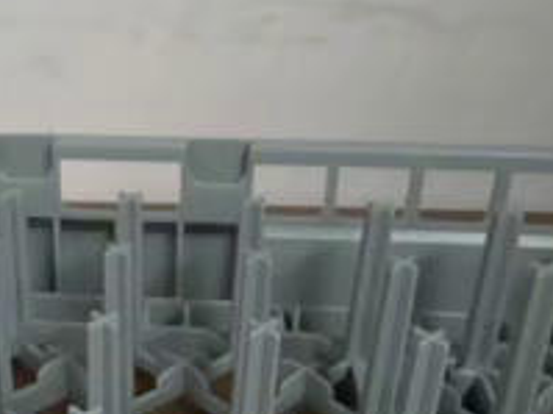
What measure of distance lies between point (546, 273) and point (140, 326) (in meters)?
0.182

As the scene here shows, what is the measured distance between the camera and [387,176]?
2.111 ft

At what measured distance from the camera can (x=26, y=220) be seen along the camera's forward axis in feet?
1.476

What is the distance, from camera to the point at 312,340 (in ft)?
1.456

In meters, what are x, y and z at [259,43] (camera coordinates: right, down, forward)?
(-0.014, -0.103, 0.595)

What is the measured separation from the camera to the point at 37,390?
0.382 meters

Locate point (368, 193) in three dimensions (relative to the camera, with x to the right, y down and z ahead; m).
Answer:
(0.059, -0.008, 0.648)

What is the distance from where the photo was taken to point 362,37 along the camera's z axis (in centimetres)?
60.0

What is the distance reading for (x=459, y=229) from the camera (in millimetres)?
471

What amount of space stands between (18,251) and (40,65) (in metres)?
0.184

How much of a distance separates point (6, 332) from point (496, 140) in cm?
36.6

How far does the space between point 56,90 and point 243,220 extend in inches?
8.09

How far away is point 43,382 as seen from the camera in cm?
38.4

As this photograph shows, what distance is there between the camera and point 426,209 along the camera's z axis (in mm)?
651

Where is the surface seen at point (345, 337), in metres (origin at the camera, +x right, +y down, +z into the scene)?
(0.031, 0.063, 0.444)

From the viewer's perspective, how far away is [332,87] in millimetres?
611
